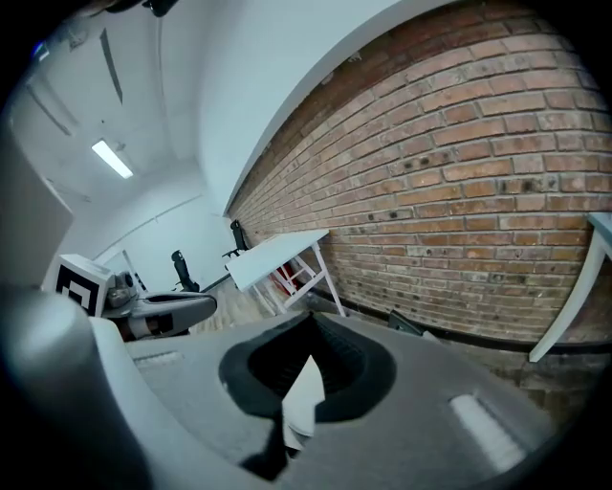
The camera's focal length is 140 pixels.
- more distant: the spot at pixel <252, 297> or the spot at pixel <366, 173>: The spot at pixel <252, 297>.
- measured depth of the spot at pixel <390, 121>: 377 millimetres.
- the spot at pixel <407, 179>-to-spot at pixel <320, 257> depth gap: 433 millimetres.
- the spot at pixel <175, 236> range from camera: 2551 millimetres.
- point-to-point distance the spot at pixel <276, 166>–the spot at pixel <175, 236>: 3180 millimetres.
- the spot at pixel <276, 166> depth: 963 millimetres.
